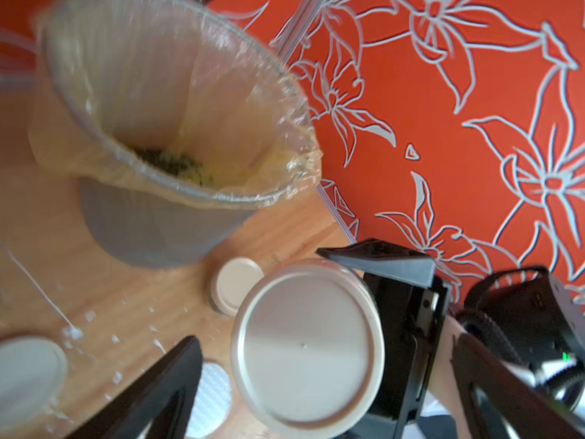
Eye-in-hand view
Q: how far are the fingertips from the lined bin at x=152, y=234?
12.5 in.

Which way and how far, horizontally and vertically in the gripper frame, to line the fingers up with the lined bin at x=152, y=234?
8.6 in to the left; 3.7 in down.

